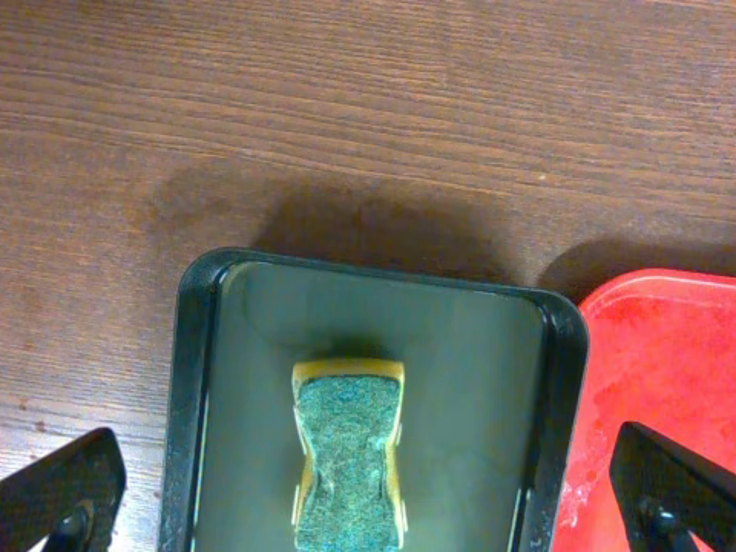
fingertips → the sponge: 17.1 cm
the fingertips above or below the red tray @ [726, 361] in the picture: below
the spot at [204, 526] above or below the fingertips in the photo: below
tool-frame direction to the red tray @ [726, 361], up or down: down
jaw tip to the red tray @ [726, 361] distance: 25.5 cm
